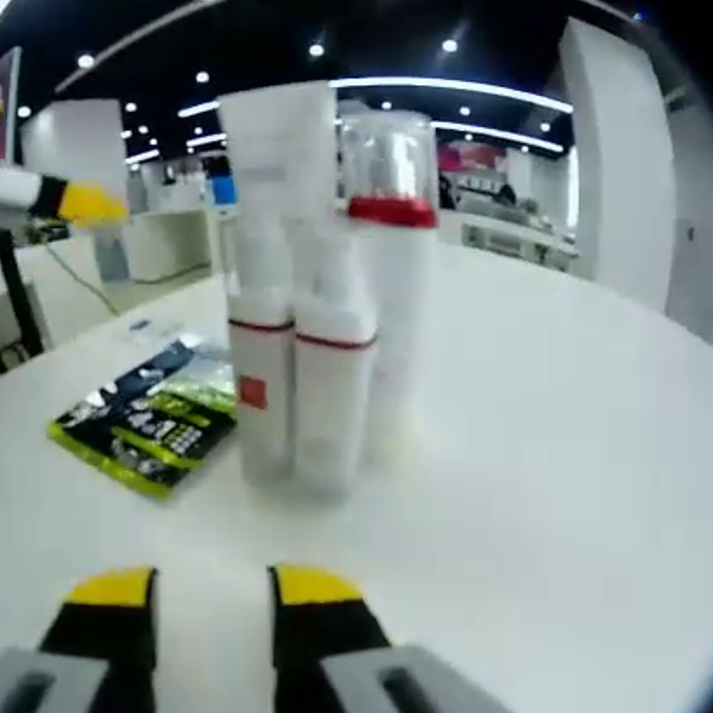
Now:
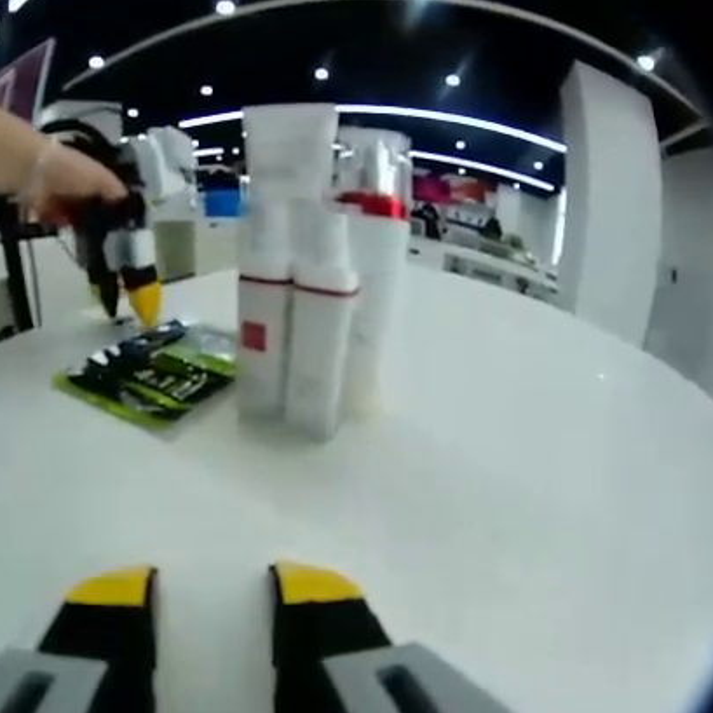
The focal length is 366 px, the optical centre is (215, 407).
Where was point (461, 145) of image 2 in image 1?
[465, 111]
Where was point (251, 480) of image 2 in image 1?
[257, 560]
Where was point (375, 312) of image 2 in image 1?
[400, 349]
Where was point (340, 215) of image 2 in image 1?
[350, 236]
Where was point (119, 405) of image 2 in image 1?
[114, 461]
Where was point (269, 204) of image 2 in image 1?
[258, 223]
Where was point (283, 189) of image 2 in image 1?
[275, 196]
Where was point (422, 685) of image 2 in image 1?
on the gripper
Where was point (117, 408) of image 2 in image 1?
[113, 466]
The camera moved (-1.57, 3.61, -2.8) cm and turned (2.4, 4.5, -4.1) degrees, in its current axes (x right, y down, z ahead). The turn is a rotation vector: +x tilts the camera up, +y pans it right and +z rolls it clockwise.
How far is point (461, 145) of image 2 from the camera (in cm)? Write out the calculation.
Match in image 1: (465, 111)
Lens distortion: too large to triangulate
Estimated depth: about 313.9 cm
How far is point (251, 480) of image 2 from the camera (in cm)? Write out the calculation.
Match in image 1: (257, 560)
Lens distortion: too large to triangulate
Estimated depth: about 16.8 cm
